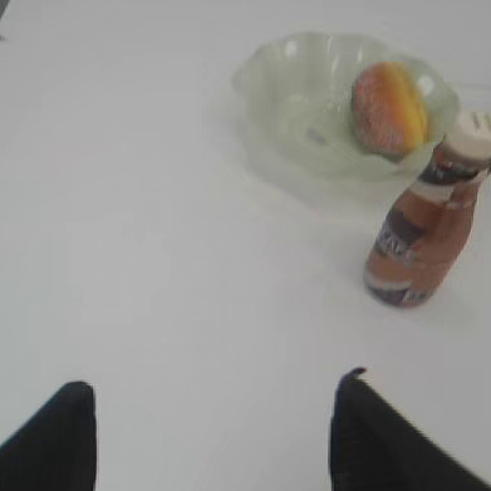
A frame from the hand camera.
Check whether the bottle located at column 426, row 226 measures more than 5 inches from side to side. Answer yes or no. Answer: no
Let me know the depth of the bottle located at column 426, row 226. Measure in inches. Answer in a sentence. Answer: The bottle located at column 426, row 226 is at a depth of 16.9 inches.
